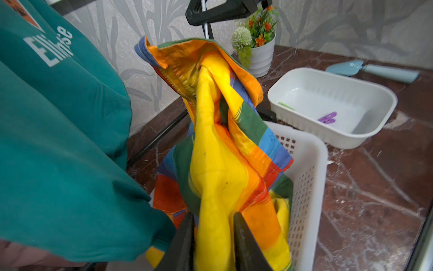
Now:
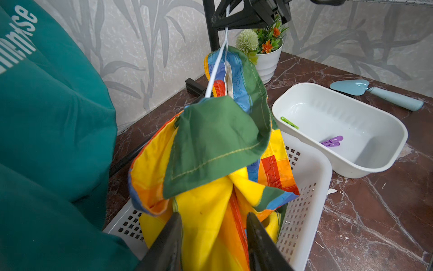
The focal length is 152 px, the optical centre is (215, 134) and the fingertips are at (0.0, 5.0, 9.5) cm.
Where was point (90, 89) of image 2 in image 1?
[110, 83]
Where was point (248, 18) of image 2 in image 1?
[233, 12]
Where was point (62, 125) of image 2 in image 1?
[93, 104]
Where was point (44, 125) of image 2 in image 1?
[81, 102]
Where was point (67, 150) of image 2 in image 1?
[97, 122]
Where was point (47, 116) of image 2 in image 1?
[84, 95]
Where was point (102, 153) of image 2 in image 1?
[121, 128]
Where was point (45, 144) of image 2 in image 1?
[83, 115]
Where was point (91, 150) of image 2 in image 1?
[113, 124]
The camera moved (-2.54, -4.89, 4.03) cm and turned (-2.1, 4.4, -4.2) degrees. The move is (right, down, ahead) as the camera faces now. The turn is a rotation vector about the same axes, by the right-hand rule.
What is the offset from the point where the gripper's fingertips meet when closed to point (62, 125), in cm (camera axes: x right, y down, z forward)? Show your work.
Same point in image 1: (93, 104)
Lens distortion: small
Corrected for the turn = (93, 104) rotated by (2.1, -4.4, 4.2) degrees = (74, 86)
Shift in y = 86 - 125 = -39 px
Pixels from centre = 86 - 134 = -48 px
Depth = (focal length × move down - pixels from centre × move ahead) / shift = (152 × (-4.89) - (-48) × 4.03) / (-39) = (-743.28 - (-193.44)) / (-39) = -549.84 / (-39) = 14.1 cm
Right of the camera = (x - centre x) × depth / focal length = (62 - 215) × 14.1 / 152 = -14.2 cm
Down from the camera = (y - centre y) × depth / focal length = (125 - 134) × 14.1 / 152 = -0.8 cm
Offset = (right, down, depth) - fingertips = (-14.2, -0.8, 14.1) - (0.0, 5.0, 9.5) = (-14.2, -5.8, 4.6) cm
Between the fingers? no
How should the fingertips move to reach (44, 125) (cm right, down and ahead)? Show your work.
Same point in image 1: (81, 102)
Lens distortion: small
Corrected for the turn = (81, 102) rotated by (2.1, -4.4, 4.2) degrees = (60, 82)
Shift in y = 82 - 125 = -43 px
Pixels from centre = 82 - 134 = -52 px
Depth = (focal length × move down - pixels from centre × move ahead) / shift = (152 × (-4.89) - (-52) × 4.03) / (-43) = (-743.28 - (-209.56)) / (-43) = -533.72 / (-43) = 12.4 cm
Right of the camera = (x - centre x) × depth / focal length = (44 - 215) × 12.4 / 152 = -14.0 cm
Down from the camera = (y - centre y) × depth / focal length = (125 - 134) × 12.4 / 152 = -0.7 cm
Offset = (right, down, depth) - fingertips = (-14.0, -0.7, 12.4) - (0.0, 5.0, 9.5) = (-14.0, -5.7, 2.9) cm
Between the fingers? no
